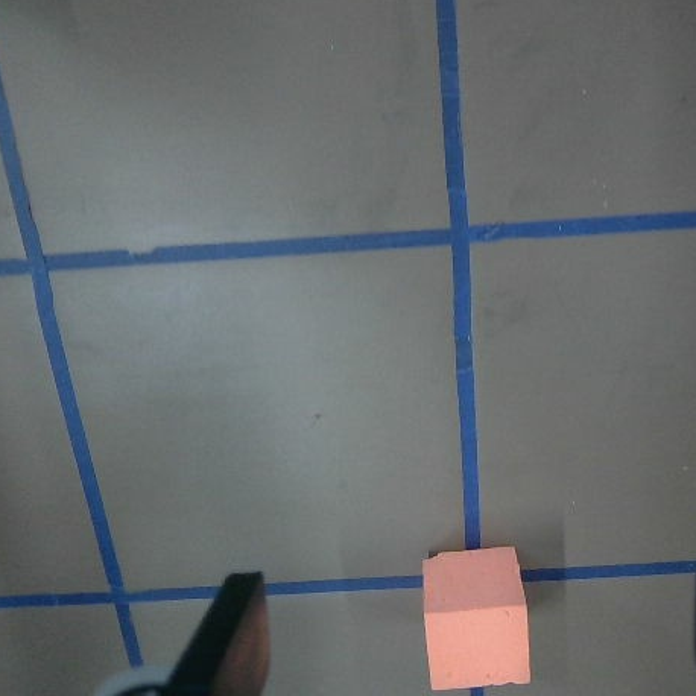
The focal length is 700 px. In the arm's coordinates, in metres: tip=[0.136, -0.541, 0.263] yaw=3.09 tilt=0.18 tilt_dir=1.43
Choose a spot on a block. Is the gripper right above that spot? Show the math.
Block: pixel (476, 619)
Where the gripper would land: (452, 307)
Error right in the picture ≈ 0.011 m
Error up in the picture ≈ -0.179 m
Picture right, in the arm's axes = (cos(yaw), sin(yaw)) = (cos(3.09), sin(3.09)) = (-0.999, 0.052)
Picture up, in the arm's axes = (-sin(yaw), cos(yaw)) = (-0.052, -0.999)
Move = error right × picture right + error up × picture up = 0.011 × (-0.999, 0.052) + (-0.179) × (-0.052, -0.999) = (-0.002, 0.179) m
New position = tip + move = (0.136, -0.541) + (-0.002, 0.179) = (0.134, -0.362) m
Length of the move = √((-0.002)² + 0.179²) = 0.179 m
Lined up (within 0.02 m)? 0.179 ≥ 0.02, so no
